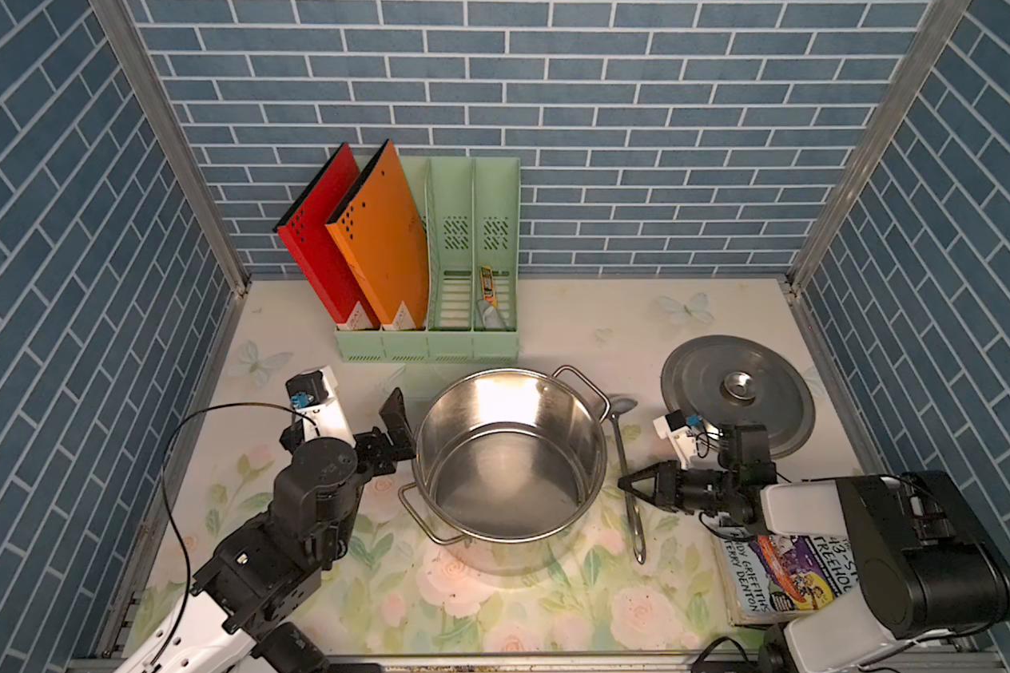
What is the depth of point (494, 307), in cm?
115.8
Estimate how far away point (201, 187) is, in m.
1.066
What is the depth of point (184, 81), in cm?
93.8
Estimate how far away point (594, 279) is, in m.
1.264
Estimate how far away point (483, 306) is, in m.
1.157
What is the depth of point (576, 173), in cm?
106.8
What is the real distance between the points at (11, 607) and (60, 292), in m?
0.374
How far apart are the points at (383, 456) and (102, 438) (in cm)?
48.3
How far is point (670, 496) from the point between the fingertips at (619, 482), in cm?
10.8
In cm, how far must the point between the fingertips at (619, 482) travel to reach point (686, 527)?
12.1
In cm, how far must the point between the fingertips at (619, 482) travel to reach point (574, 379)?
18.5
